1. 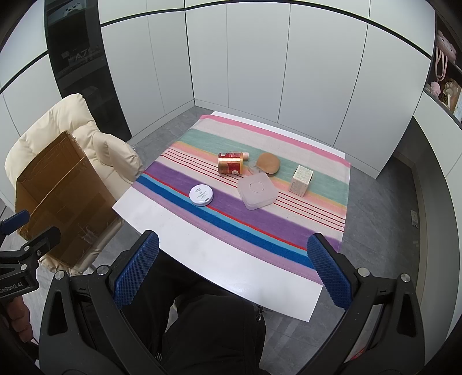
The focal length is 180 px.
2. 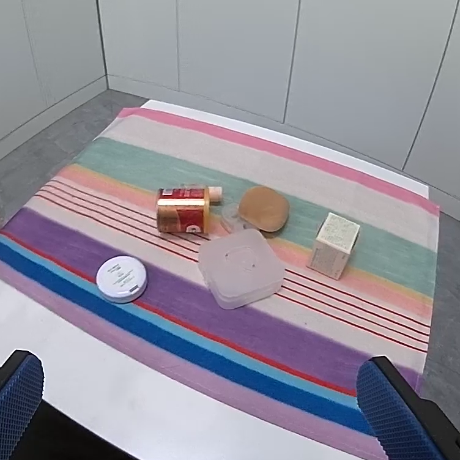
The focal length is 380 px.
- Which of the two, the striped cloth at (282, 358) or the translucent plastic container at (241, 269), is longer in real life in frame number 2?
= striped cloth
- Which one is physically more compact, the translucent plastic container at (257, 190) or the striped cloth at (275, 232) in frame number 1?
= translucent plastic container
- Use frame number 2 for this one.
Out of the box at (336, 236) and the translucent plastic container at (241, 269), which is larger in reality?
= translucent plastic container
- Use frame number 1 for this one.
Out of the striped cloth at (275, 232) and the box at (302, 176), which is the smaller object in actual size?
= box
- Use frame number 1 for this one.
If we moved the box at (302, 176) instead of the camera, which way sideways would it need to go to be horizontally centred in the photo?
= left
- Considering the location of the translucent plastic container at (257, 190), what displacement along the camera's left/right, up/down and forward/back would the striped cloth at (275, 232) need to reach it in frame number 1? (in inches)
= 1.3 to the left; 3.4 up; 2.2 forward
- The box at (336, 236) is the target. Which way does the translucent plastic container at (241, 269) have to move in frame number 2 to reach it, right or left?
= right
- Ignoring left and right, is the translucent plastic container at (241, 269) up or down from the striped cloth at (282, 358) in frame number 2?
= up
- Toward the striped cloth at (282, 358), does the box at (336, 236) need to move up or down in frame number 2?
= down
